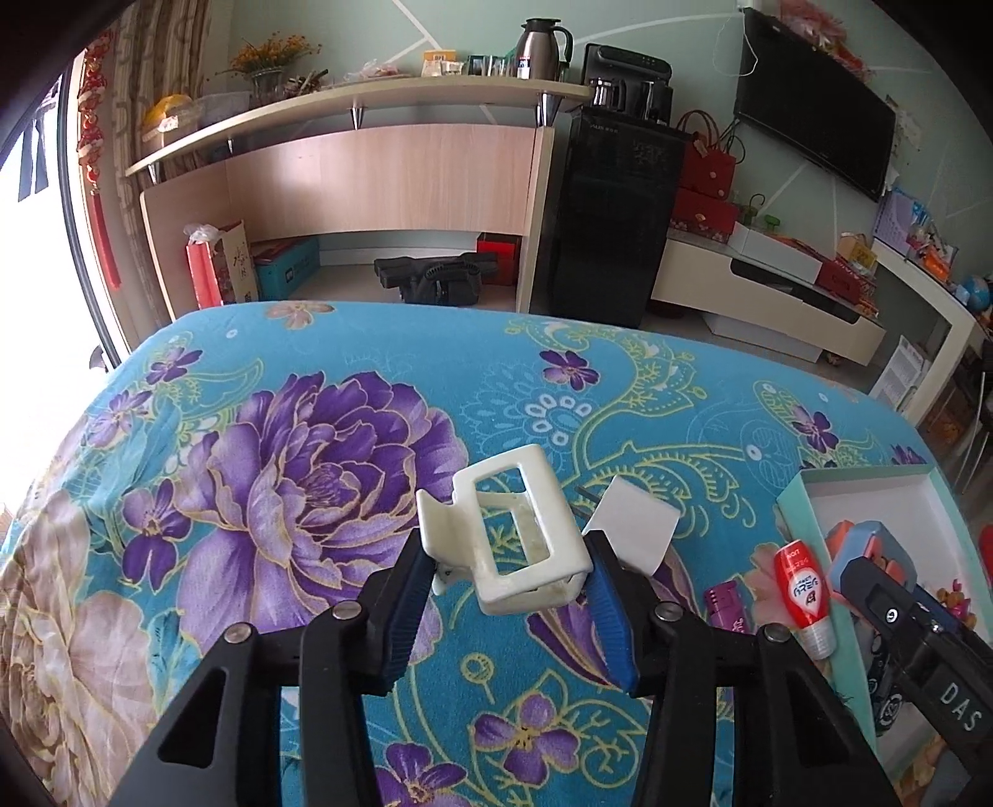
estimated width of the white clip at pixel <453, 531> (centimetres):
4
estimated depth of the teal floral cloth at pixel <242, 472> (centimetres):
20
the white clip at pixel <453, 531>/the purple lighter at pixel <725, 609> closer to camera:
white clip
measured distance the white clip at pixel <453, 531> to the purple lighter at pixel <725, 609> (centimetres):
15
